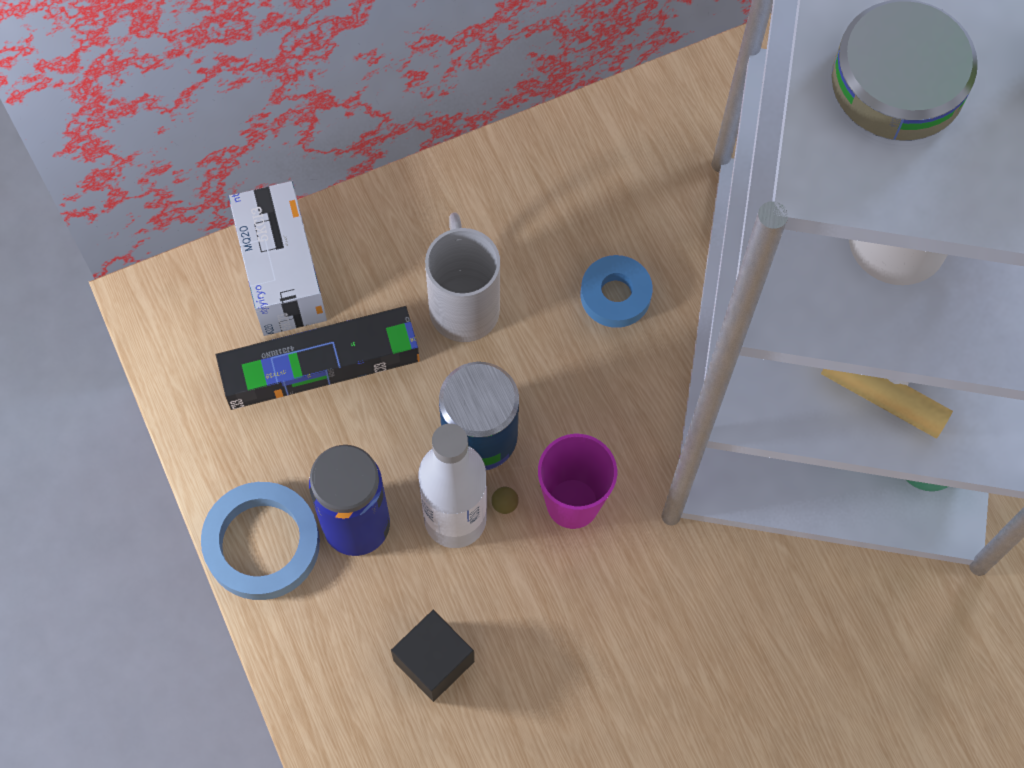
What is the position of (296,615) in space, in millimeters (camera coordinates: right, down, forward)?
(-203, 218, 1641)

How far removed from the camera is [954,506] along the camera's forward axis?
1668 millimetres

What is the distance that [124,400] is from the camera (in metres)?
2.501

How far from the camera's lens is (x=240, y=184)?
6.938 ft

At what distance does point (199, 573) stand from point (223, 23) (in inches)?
35.04

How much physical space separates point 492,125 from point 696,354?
1.094ft

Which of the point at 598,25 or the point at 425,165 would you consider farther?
the point at 598,25

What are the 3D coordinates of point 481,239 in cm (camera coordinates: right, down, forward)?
(-2.9, -13.8, 166.4)

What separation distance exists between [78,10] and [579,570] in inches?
28.47

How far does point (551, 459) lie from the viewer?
161.9cm

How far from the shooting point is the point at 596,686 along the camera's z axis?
162.0 cm

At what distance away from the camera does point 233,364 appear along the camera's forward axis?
1688mm

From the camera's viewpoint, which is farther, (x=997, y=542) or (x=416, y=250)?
(x=416, y=250)

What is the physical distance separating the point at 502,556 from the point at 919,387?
1.412 ft

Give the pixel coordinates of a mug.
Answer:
[463, 272]

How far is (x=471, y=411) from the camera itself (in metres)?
1.598

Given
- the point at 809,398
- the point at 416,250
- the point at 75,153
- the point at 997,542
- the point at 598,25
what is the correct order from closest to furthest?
the point at 809,398 → the point at 997,542 → the point at 416,250 → the point at 75,153 → the point at 598,25

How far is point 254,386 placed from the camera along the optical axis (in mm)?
1680
